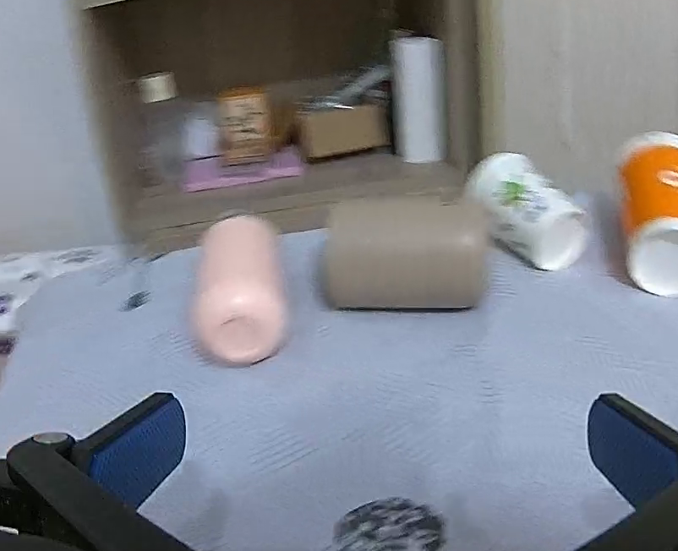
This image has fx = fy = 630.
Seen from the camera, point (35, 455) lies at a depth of 8.7 cm.
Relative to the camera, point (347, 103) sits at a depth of 95.4 cm.
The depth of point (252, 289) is 38.3 cm.
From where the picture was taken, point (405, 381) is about 37.0 cm away.
